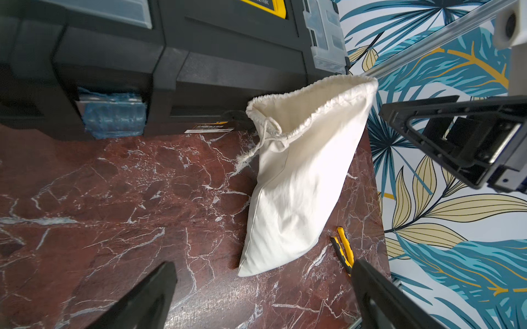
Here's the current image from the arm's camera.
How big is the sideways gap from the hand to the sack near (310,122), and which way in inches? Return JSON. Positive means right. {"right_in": 2.0}
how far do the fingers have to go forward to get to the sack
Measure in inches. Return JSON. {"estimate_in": 5.5}
